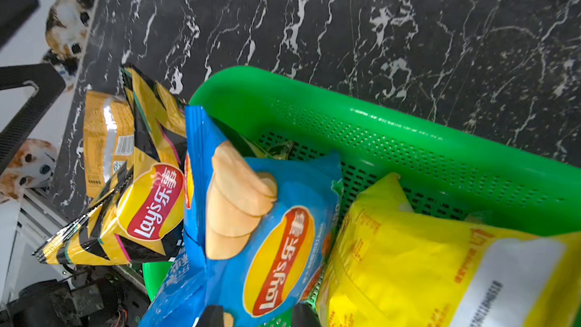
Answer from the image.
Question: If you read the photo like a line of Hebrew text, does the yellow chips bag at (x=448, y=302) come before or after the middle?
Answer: Before.

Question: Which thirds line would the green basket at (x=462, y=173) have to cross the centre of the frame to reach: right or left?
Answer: Left.

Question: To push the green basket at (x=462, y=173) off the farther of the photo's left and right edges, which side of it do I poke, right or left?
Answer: Right.

